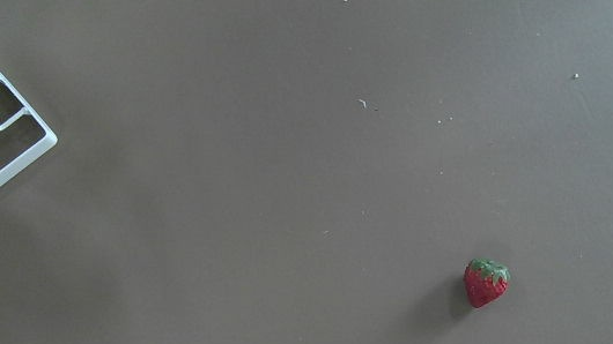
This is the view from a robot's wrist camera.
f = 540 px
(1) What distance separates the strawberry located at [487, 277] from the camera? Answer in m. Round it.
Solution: 0.38 metres
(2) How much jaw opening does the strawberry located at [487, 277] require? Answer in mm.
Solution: 30 millimetres
